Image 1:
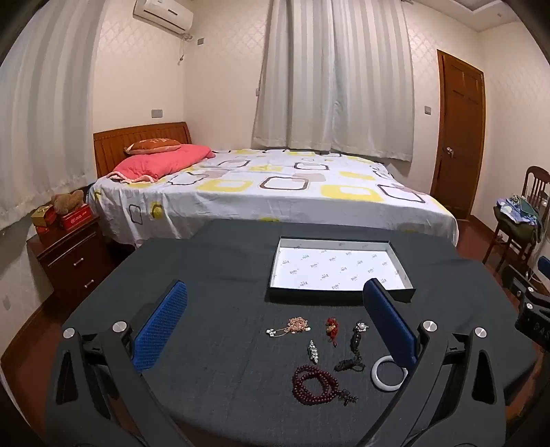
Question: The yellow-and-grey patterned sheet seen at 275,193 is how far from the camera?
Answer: 861 mm

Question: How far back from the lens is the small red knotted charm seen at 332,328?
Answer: 340 mm

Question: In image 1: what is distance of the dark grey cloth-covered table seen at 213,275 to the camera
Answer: 489 mm

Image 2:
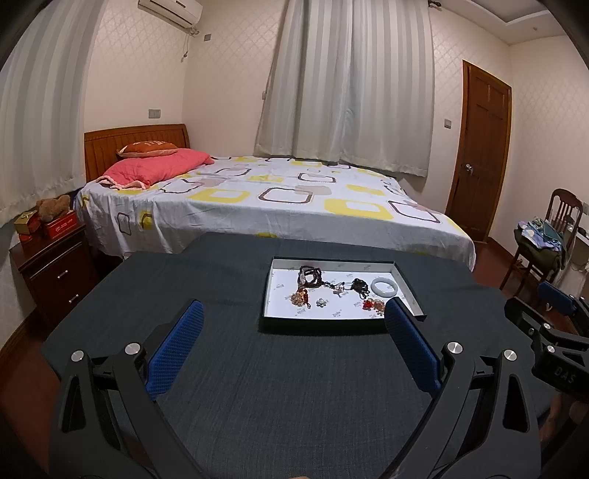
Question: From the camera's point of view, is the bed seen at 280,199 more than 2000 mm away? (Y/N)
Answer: N

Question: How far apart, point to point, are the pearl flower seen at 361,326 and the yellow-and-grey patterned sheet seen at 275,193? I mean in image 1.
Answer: 629 mm

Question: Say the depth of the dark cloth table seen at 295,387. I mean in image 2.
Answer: 290 mm

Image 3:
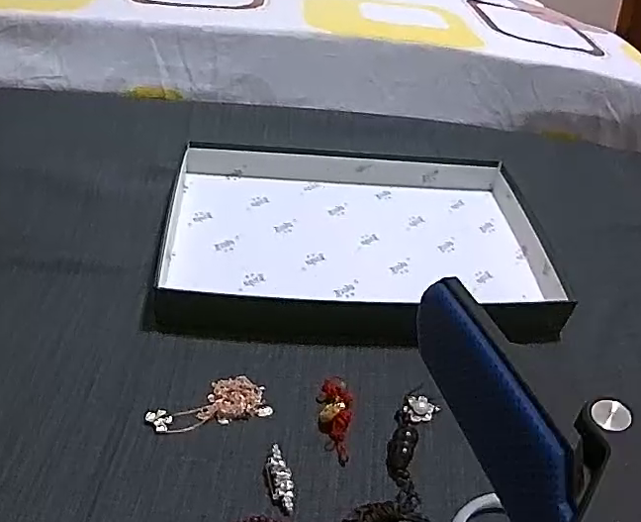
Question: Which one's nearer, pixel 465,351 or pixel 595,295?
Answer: pixel 465,351

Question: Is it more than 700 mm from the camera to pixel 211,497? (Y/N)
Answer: N

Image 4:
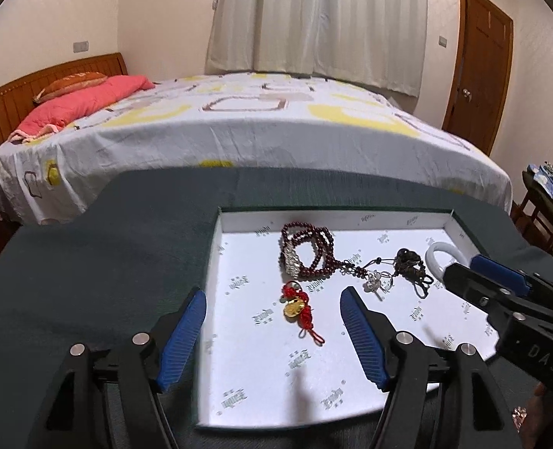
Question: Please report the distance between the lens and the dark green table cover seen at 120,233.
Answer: 259 mm

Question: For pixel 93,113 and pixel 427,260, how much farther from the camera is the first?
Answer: 490 mm

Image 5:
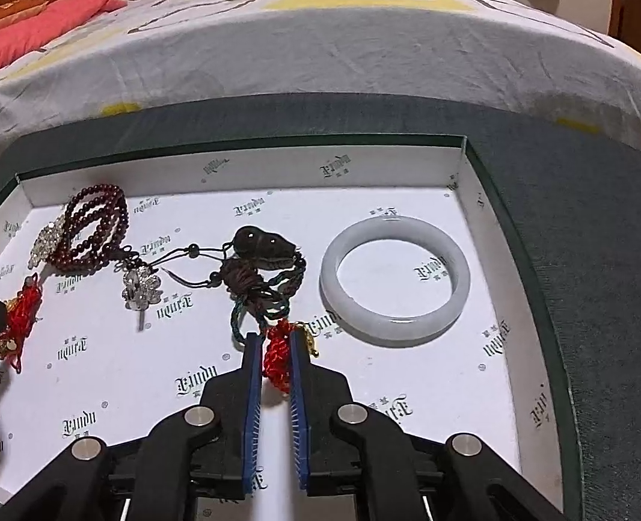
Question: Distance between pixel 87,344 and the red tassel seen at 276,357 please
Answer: 104 mm

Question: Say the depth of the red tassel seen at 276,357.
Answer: 121 mm

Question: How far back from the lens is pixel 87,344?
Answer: 151 mm

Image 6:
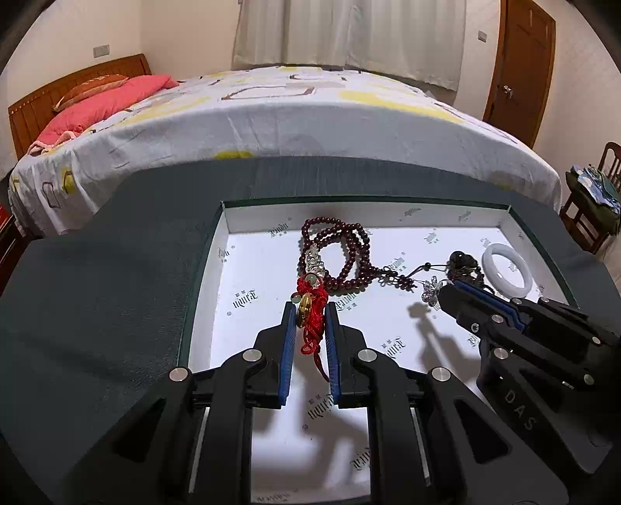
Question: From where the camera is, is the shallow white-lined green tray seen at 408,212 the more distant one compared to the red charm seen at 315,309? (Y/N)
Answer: Y

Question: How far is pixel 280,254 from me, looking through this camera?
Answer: 197 mm

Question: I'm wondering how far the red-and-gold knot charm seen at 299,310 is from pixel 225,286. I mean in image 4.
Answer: 73 mm

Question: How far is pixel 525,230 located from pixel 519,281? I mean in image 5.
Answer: 81 mm

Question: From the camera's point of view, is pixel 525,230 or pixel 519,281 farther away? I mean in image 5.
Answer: pixel 525,230

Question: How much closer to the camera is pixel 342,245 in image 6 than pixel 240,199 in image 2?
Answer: 673 mm

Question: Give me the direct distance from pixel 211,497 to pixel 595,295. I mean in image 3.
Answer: 381 mm

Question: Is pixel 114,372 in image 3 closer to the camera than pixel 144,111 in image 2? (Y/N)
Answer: Y

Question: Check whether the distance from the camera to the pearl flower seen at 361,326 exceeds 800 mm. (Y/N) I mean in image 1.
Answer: N

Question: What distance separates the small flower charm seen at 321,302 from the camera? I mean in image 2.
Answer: 467 mm

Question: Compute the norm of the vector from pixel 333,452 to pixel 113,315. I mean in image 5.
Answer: 142 mm

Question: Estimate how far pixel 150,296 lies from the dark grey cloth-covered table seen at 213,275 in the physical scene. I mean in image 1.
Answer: 167 mm

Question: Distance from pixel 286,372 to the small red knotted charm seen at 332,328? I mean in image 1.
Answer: 118 mm

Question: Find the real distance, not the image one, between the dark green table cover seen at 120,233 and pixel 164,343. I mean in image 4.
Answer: 250 mm

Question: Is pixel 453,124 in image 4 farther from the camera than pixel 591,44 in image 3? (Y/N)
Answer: Y

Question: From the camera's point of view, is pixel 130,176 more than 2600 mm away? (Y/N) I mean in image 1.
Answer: N

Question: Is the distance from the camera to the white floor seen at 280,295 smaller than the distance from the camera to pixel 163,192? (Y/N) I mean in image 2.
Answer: Y

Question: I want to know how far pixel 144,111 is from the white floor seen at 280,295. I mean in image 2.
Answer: 1997 mm

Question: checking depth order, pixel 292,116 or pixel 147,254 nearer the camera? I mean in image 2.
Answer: pixel 147,254

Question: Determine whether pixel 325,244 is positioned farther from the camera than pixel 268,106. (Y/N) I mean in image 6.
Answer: N

